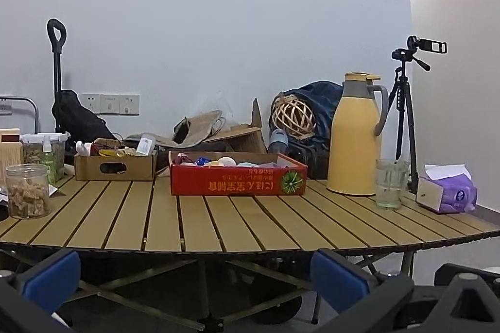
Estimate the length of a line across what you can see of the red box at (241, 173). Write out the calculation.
Actual size ≈ 32.4 cm
Edge pixels: (170, 173), (306, 174)
Size in pixels = √((306 - 170)² + (174 - 173)²) = 136 px
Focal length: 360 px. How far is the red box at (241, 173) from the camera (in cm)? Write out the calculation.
Depth = focal length × actual size / size in pixels = 360 × 32.4 / 136 = 85.8 cm
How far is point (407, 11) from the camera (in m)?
1.584
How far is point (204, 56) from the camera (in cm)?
154.0
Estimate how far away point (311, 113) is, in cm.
143.1
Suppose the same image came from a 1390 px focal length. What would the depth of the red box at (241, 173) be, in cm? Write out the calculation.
Depth = focal length × actual size / size in pixels = 1390 × 32.4 / 136 = 331.1 cm
